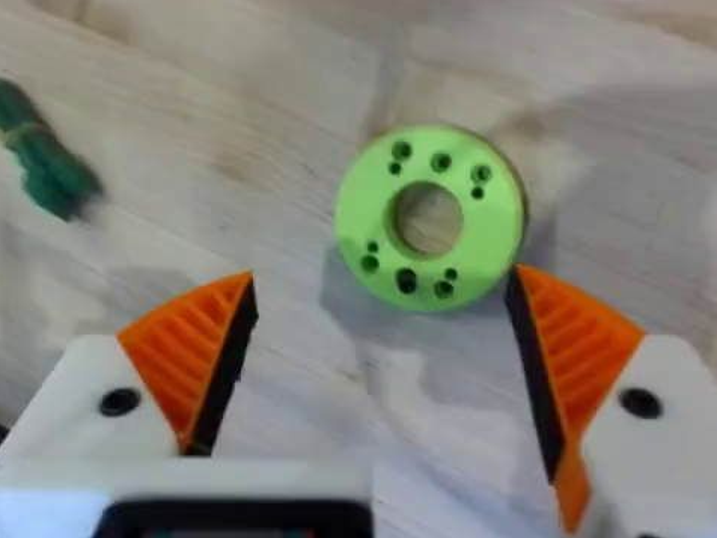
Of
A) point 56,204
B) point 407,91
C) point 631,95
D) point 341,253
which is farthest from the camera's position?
point 56,204

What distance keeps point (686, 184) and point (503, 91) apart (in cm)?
9.0

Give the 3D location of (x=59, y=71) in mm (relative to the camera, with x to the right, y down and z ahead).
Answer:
(-180, -119, 331)

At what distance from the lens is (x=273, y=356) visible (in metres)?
0.319

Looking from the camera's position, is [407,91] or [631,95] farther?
[407,91]

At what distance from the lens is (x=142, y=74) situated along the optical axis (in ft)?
1.031

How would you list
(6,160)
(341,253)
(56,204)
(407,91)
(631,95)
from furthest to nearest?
(6,160) → (56,204) → (341,253) → (407,91) → (631,95)

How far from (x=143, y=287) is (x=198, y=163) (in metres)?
0.086

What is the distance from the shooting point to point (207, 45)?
29.9 centimetres

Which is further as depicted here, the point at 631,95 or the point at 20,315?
the point at 20,315

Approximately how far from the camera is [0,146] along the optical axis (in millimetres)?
355

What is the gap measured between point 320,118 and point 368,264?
0.265ft

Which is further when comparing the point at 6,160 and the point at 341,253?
the point at 6,160

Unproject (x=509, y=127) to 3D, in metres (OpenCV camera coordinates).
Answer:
(0.071, -0.067, 0.258)

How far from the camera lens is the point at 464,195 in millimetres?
250

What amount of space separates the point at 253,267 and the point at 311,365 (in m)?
0.064

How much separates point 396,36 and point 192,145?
0.129 metres

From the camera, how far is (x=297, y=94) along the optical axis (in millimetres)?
287

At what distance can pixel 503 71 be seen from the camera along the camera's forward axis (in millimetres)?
255

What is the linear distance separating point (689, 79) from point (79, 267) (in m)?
0.350

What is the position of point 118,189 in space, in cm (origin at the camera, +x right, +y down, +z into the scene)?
(-14.5, -4.8, 33.2)

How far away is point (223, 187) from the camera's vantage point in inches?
12.21

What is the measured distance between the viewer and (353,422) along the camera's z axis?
0.311 meters
